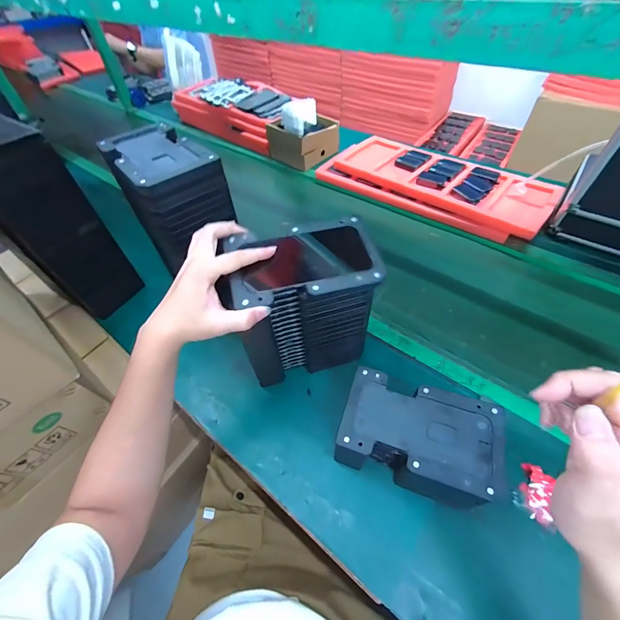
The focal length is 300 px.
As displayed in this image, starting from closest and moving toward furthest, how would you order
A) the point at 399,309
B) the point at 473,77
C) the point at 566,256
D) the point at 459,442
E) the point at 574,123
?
the point at 459,442, the point at 399,309, the point at 566,256, the point at 574,123, the point at 473,77

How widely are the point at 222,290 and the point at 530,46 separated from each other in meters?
0.34

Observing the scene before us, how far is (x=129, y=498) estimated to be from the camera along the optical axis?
325 millimetres

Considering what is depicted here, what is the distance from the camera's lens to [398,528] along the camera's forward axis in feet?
1.25

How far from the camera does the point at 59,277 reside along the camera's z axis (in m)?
0.54

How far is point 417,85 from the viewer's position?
1.69m

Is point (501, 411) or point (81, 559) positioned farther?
point (501, 411)

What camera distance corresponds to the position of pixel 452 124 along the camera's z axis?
174.7 centimetres

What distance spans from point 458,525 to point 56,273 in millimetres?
731

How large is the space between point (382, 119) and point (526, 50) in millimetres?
1997

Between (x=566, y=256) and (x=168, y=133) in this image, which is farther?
(x=566, y=256)

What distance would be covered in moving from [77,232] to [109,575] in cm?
49.0

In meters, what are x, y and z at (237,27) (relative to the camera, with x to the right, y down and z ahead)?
(-0.094, -0.364, 0.383)

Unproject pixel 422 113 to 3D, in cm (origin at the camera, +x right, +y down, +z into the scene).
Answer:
(65.5, -114.0, 172.6)

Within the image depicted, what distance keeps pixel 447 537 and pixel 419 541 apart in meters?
0.03

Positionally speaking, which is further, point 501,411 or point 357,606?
point 357,606

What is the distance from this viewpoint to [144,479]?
33.6 cm

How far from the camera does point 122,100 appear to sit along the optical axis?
156.0 centimetres

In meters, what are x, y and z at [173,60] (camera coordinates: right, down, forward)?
(-0.583, -1.066, 1.274)

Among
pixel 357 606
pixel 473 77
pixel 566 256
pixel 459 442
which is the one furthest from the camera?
pixel 473 77

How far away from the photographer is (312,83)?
6.885 ft

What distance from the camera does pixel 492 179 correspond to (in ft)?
2.56

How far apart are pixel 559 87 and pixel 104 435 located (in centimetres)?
199.5
